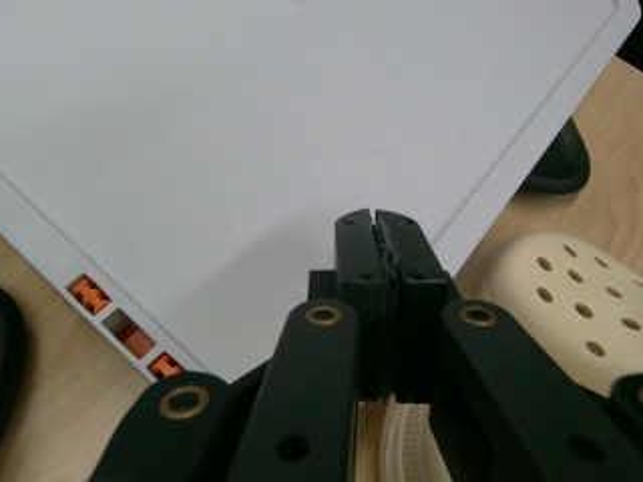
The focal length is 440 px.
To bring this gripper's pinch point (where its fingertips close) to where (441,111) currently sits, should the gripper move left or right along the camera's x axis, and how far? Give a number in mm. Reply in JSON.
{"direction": "right", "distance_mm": 27}

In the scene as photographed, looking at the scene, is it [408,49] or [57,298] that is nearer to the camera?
[408,49]

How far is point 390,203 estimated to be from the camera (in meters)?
0.124

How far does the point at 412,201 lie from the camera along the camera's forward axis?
0.126m

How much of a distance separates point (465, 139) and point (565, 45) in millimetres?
71

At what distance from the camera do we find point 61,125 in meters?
0.120

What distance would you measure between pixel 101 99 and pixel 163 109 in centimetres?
1.8

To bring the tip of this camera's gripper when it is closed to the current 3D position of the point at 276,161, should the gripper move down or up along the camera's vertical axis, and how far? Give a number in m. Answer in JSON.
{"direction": "up", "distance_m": 0.025}

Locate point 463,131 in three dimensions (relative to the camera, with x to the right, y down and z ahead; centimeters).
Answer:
(4.6, -3.5, 14.0)

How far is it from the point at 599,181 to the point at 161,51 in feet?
1.222

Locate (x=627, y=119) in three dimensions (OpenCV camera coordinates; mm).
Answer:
(297, -118, 413)

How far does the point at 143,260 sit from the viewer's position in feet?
0.349

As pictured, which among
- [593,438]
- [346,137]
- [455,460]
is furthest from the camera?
[346,137]

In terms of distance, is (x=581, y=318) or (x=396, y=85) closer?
(x=396, y=85)

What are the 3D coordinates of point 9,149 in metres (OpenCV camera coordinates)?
(-0.081, -0.024, 0.114)

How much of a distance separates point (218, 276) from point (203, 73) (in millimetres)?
68

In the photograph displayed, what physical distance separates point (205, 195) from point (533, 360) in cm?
8.8

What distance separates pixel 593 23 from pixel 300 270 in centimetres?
16.7

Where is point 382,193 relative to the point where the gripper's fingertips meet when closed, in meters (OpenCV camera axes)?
(0.006, -0.016, 0.014)

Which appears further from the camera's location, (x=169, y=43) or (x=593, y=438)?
(x=169, y=43)

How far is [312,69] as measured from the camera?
0.470 feet

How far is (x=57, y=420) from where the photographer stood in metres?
0.235

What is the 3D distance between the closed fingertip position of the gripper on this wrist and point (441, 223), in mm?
26

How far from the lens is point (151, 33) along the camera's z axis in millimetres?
140

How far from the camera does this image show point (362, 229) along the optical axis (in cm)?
9.5

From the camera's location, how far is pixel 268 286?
0.356 ft

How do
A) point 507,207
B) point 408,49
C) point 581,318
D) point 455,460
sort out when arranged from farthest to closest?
point 507,207, point 581,318, point 408,49, point 455,460
